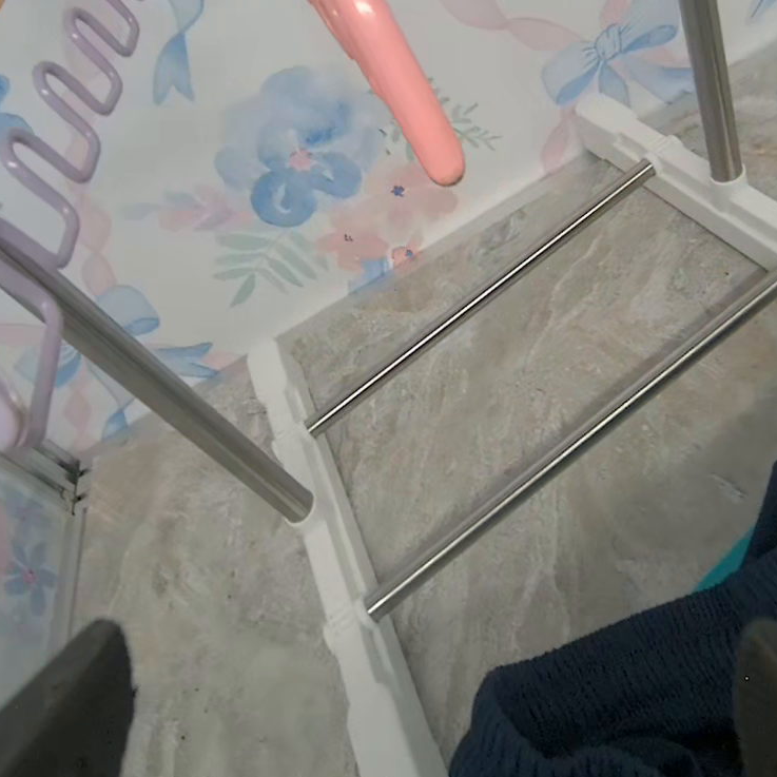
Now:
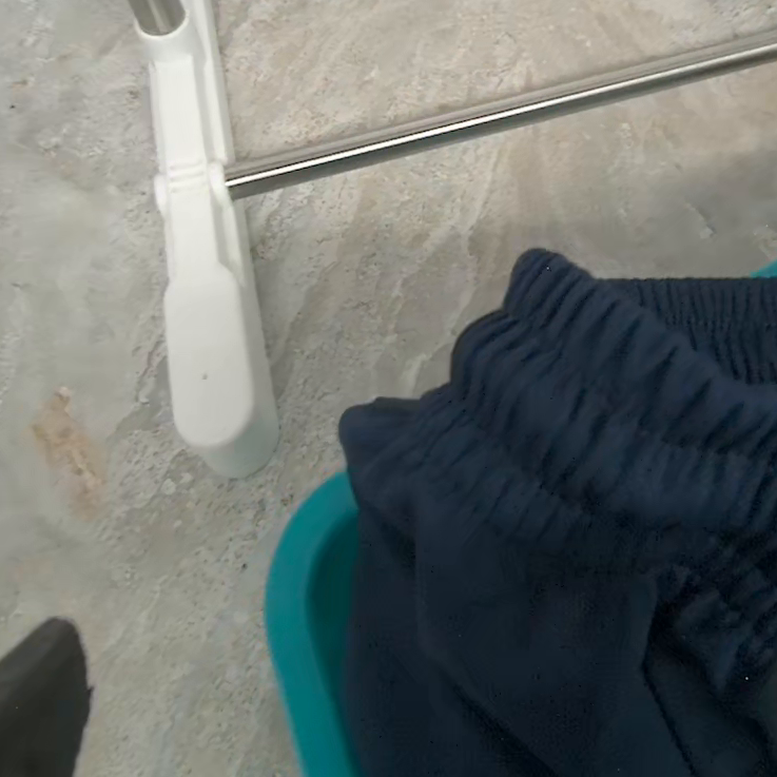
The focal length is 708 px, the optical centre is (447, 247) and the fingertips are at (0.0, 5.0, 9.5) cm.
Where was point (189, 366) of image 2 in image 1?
[374, 776]
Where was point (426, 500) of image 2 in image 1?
out of view
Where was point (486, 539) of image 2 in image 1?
out of view
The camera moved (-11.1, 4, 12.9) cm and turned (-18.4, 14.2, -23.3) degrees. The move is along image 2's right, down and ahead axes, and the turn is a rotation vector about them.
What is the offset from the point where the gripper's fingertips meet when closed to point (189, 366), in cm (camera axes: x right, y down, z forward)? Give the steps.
Same point in image 1: (374, 776)
Lens distortion: small, but non-square pixels can throw off triangulation
Depth ≈ 27.5 cm
Right of the camera ≈ -10.0 cm
Down from the camera ≈ 4.3 cm
Offset = (right, down, depth) - fingertips = (-10.0, 4.3, 27.5) - (0.0, 5.0, 9.5) = (-10.0, -0.7, 18.0) cm
If I closed now, would that point be between the fingertips? no
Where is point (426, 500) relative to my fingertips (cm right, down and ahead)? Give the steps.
Same point in image 1: out of view, so can't triangulate
Depth ≈ 12.0 cm
Right of the camera ≈ -0.3 cm
Down from the camera ≈ 4.0 cm
Offset = (right, down, depth) - fingertips = (-0.3, 4.0, 12.0) - (0.0, 5.0, 9.5) = (-0.3, -1.0, 2.5) cm
If I closed now, would that point be between the fingertips? no
